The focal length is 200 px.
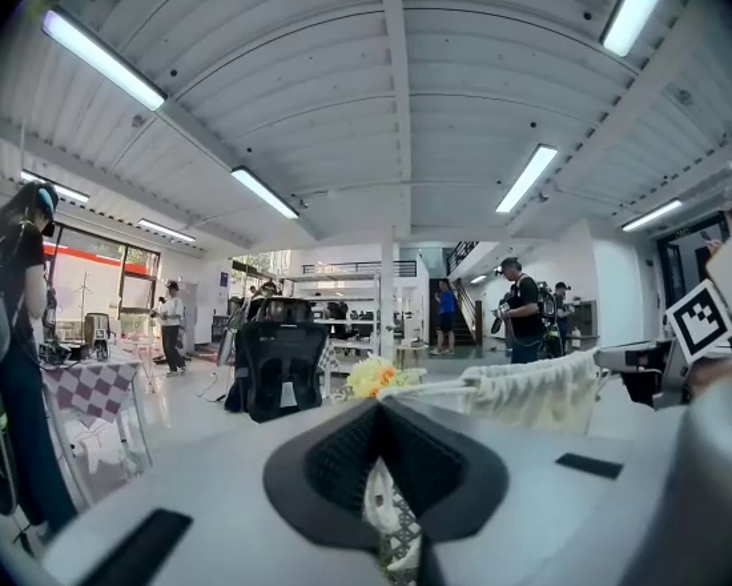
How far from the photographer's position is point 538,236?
336.3 cm

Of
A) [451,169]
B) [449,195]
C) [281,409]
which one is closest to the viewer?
[281,409]

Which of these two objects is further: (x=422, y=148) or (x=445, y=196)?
(x=445, y=196)

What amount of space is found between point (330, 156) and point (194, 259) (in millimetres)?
4578

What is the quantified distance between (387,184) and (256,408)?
9.039ft

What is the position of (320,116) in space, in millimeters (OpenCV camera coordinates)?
(-450, -1663, 1531)

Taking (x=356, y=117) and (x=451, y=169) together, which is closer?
(x=356, y=117)

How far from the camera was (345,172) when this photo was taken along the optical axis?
7.723ft

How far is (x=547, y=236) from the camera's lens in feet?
10.860

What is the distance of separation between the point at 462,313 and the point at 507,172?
11.701 feet

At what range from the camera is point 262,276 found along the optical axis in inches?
180.49

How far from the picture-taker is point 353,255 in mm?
4832

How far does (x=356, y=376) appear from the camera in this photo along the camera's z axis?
14.78 inches

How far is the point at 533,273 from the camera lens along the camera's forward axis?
4.121 m

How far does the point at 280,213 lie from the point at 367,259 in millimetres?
2223

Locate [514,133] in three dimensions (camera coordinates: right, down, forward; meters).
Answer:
(1.495, -1.663, 1.443)

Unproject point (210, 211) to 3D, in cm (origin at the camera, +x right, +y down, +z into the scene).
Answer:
(-275.6, -146.1, 296.2)

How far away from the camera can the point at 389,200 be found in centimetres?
296.4

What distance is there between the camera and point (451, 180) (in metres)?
2.383

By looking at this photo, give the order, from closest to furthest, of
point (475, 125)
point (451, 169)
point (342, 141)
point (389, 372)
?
point (389, 372) → point (475, 125) → point (342, 141) → point (451, 169)

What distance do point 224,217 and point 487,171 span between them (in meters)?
4.353

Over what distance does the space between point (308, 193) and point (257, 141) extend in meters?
1.095

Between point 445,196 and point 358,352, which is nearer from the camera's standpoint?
point 445,196
